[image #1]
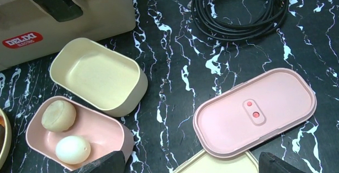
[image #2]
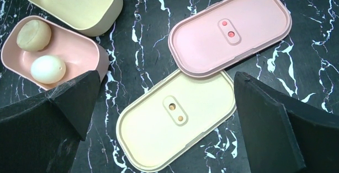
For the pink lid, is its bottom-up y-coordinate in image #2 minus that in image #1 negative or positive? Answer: positive
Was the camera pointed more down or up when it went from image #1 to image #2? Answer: down
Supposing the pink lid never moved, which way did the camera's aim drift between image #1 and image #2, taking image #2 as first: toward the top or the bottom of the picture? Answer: the top
